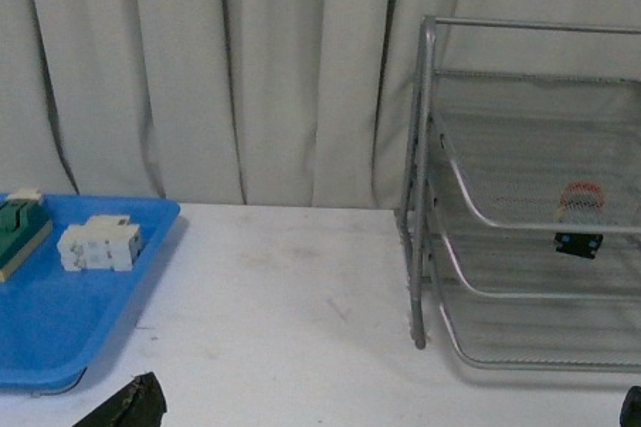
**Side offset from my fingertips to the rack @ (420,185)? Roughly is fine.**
Right by 3 inches.

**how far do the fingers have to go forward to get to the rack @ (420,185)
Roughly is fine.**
16 inches.

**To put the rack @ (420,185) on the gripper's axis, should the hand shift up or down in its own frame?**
Down.

